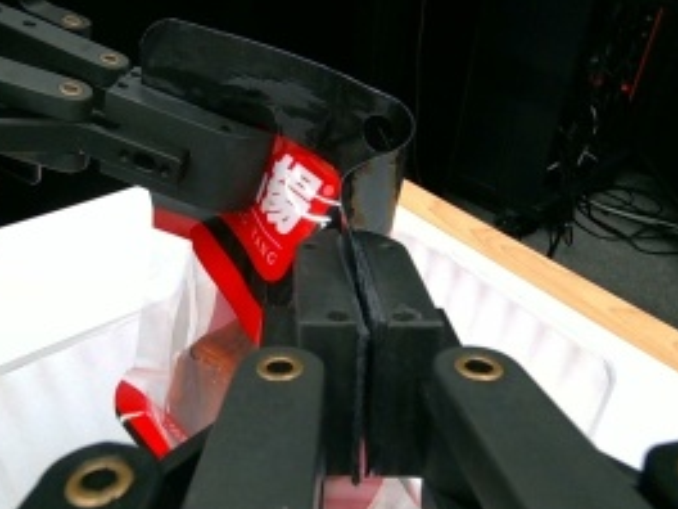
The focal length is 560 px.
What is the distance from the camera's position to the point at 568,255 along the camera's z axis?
62.71 inches

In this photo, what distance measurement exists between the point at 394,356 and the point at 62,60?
114 millimetres

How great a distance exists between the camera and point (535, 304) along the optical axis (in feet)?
1.236

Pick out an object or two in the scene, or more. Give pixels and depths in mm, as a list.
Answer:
- packet (296,206): 123 mm

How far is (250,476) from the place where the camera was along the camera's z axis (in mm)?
52

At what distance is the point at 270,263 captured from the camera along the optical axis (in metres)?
0.126

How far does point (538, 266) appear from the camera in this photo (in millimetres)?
438

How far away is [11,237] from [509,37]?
1392 millimetres

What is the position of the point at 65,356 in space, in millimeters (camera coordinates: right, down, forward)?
(-102, 38, 201)

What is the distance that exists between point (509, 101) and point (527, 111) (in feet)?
0.187

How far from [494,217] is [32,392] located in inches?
63.01

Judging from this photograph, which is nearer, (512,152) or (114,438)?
(114,438)

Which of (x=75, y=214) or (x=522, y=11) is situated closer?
(x=75, y=214)

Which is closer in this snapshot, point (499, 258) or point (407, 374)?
point (407, 374)

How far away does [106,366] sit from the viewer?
0.215m

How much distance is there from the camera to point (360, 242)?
0.105 meters

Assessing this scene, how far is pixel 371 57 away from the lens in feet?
4.388

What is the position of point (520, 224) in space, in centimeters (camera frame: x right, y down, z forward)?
(51.9, -8.6, 164.9)
